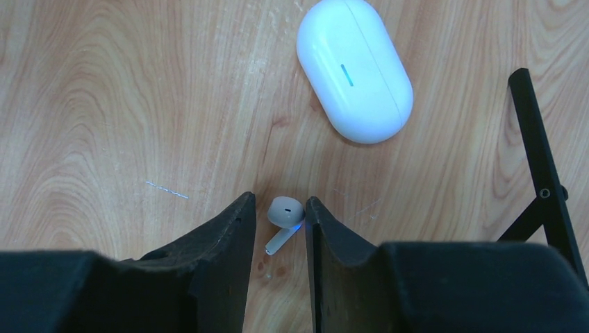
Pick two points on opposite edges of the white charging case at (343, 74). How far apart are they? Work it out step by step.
Real size ≈ 3.8 cm
Opposite edges: (314, 90), (394, 49)
Size in pixels = √((394 − 314)² + (90 − 49)²) = 90 px
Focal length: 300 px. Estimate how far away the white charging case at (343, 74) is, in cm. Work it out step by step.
Depth = focal length × real size / size in pixels = 300 × 3.8 / 90 = 12.7 cm
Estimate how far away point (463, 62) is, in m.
0.151
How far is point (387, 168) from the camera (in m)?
0.155
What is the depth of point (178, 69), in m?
0.143
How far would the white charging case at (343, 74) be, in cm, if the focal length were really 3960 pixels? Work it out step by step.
Depth = focal length × real size / size in pixels = 3960 × 3.8 / 90 = 167.2 cm
